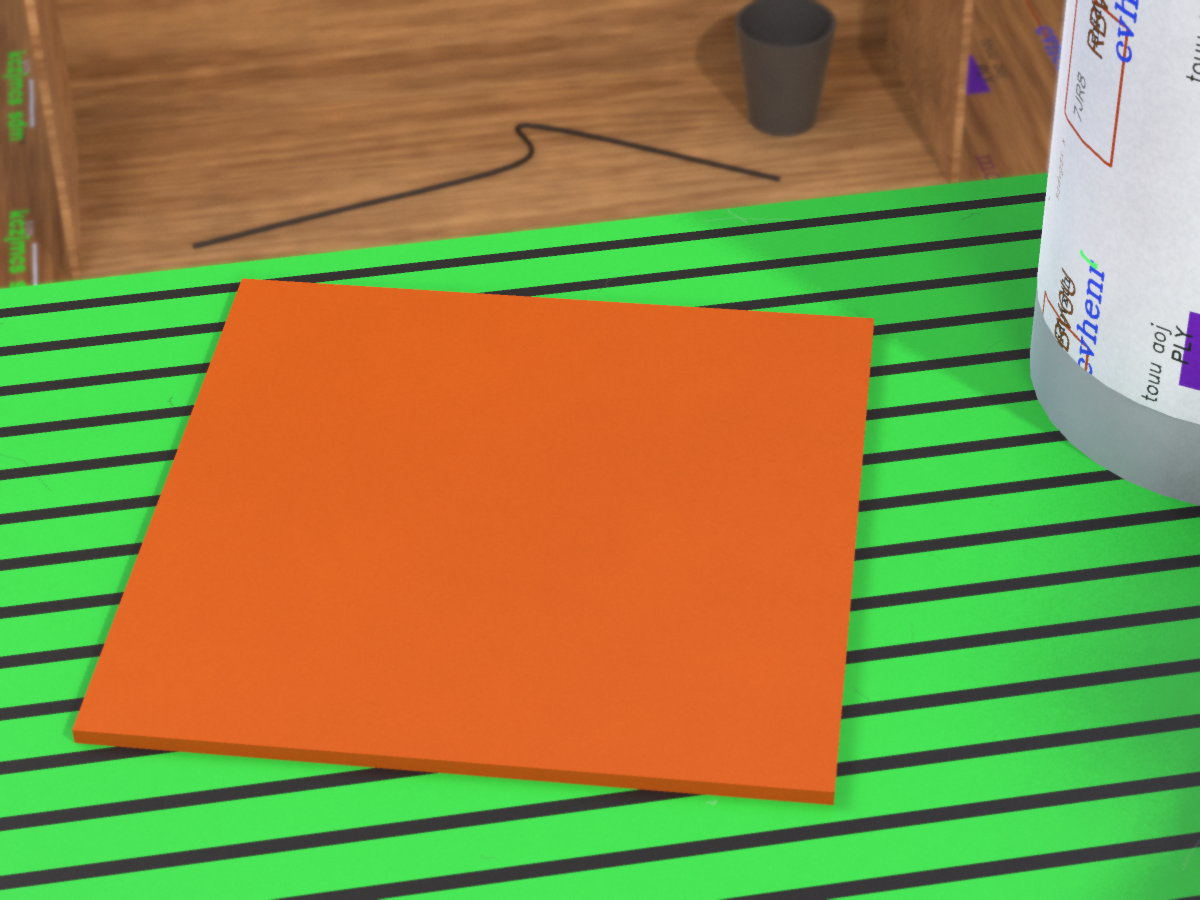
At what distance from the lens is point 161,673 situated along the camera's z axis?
1.253 feet

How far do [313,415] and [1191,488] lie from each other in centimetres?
13.2

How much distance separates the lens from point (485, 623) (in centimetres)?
38.9

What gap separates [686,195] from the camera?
194.3 centimetres

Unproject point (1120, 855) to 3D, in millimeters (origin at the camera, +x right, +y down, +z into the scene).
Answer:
(67, 52, 357)

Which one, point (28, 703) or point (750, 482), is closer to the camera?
point (28, 703)

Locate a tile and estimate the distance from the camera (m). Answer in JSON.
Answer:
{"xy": [504, 543], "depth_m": 0.401}

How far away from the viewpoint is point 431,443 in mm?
419

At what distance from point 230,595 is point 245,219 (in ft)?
5.114

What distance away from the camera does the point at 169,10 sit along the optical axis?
1972 mm

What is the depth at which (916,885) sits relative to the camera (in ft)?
1.161

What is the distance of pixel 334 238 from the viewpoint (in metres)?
1.911

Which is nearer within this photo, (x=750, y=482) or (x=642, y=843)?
(x=642, y=843)

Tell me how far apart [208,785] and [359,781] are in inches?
0.79

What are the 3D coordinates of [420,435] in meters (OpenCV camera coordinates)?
(-0.027, -0.002, 0.420)

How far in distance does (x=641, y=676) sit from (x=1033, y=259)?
0.389ft

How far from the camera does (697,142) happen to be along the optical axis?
6.541ft
